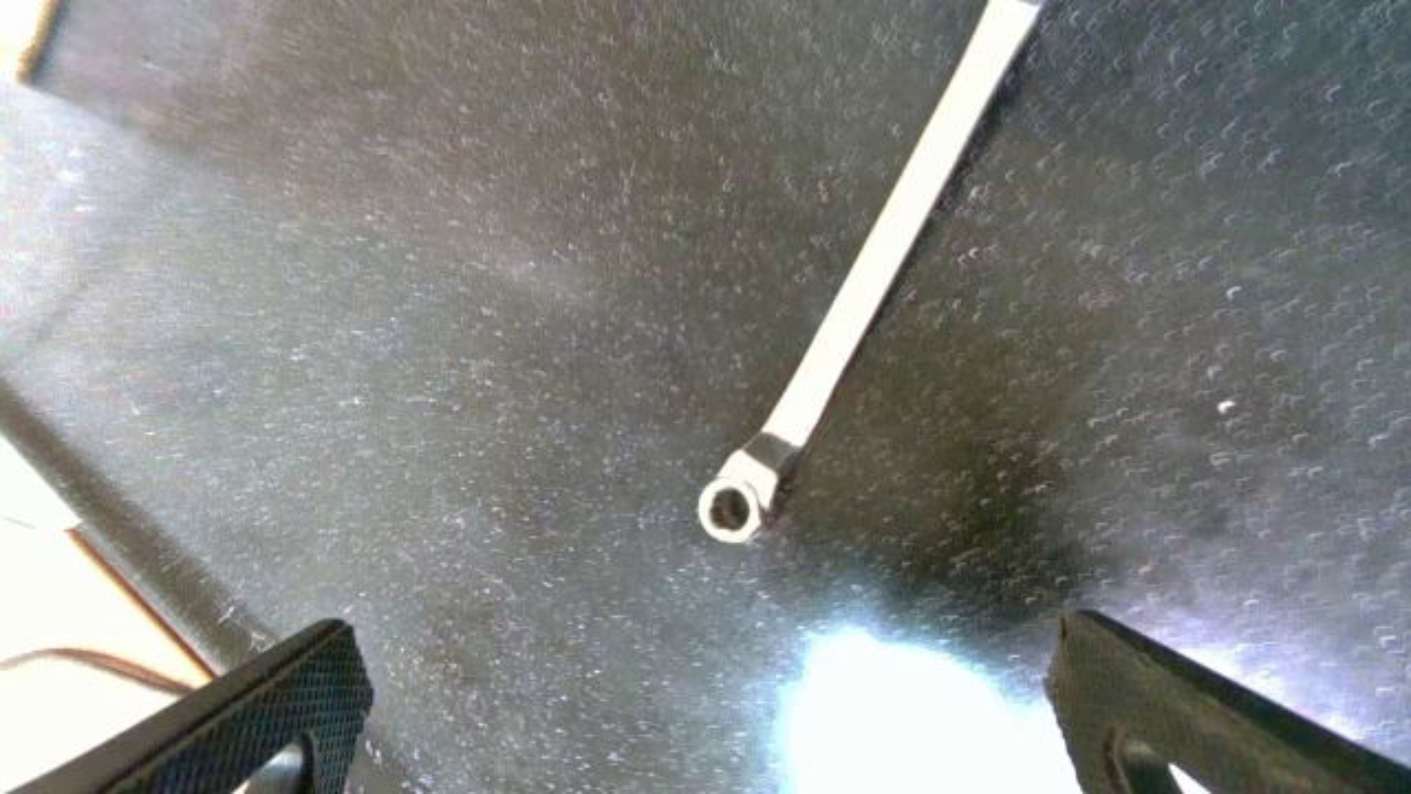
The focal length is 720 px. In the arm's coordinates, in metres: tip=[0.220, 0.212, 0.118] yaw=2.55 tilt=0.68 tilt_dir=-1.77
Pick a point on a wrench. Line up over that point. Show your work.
Wrench: pixel (871, 279)
Spot straight below the gripper: (835, 587)
Gap right in the picture ≈ 0.012 m
Gap up in the picture ≈ 0.086 m
Picture right, in the arm's axes = (cos(yaw), sin(yaw)) = (cos(2.55), sin(2.55)) = (-0.830, 0.558)
Picture up, in the arm's axes = (-sin(yaw), cos(yaw)) = (-0.558, -0.830)
Move = gap right · picture right + gap up · picture up = 0.012 · (-0.830, 0.558) + 0.086 · (-0.558, -0.830) = (-0.058, -0.065) m
Target = tip + move = (0.220, 0.212) + (-0.058, -0.065) = (0.162, 0.147) m
Length of the move = √((-0.058)² + (-0.065)²) = 0.087 m
Already lined up (within 0.02 m)? 0.087 ≥ 0.02, so no
